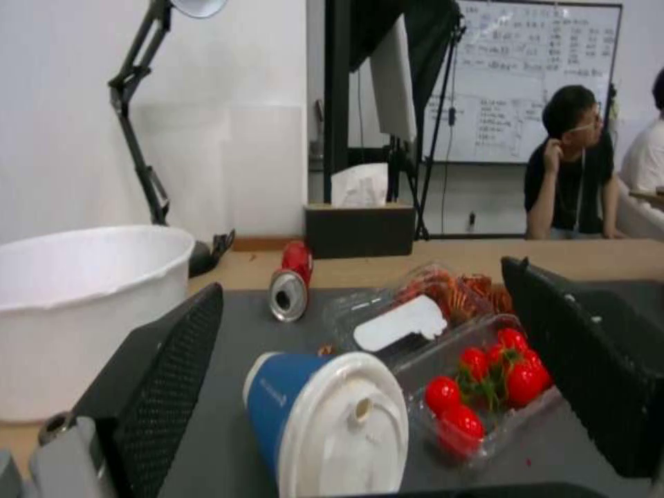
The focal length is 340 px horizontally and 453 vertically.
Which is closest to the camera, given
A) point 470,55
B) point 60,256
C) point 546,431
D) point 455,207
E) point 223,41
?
point 546,431

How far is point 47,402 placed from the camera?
11.32 inches

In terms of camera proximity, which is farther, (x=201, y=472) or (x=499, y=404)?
(x=499, y=404)

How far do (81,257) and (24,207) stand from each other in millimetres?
463

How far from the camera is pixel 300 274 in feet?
1.602

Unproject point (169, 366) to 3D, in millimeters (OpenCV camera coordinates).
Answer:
(-40, 21, 83)

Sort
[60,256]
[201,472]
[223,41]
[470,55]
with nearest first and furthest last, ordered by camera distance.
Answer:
1. [201,472]
2. [60,256]
3. [223,41]
4. [470,55]

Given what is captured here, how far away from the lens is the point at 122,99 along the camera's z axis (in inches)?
24.83

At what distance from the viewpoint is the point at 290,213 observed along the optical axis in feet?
2.420

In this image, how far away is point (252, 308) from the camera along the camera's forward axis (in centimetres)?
49.2

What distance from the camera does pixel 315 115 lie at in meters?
2.637

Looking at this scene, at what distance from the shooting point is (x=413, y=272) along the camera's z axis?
0.463 m

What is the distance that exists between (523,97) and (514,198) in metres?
0.682

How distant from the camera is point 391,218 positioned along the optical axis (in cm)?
69.5

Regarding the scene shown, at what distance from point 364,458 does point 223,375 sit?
0.209 metres

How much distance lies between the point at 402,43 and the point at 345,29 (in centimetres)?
43.4

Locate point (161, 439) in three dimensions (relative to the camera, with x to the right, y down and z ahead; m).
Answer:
(-0.040, 0.033, 0.079)

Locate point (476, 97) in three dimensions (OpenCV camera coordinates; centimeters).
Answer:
(109.7, -87.6, 253.3)

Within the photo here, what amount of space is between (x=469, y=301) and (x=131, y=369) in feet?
1.389

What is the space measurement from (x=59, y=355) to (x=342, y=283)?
0.393m

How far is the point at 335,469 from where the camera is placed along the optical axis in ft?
0.596

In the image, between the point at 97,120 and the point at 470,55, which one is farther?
the point at 470,55

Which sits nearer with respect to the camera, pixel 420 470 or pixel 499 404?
pixel 420 470
